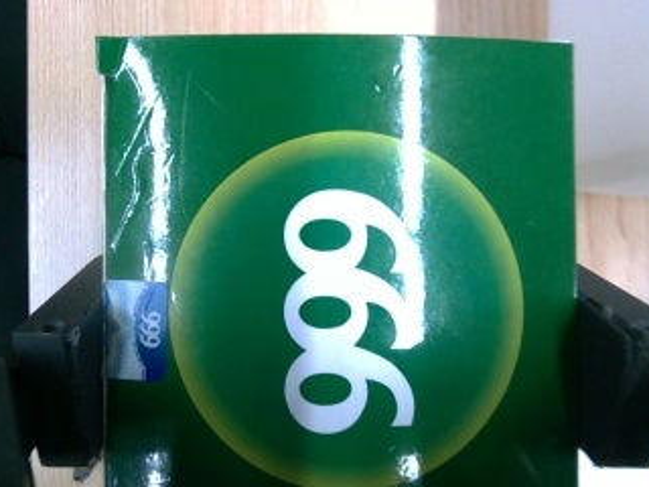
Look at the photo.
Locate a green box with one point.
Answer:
(335, 252)
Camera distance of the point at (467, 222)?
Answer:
Approximately 75 mm.
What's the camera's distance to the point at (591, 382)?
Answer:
Approximately 76 mm.
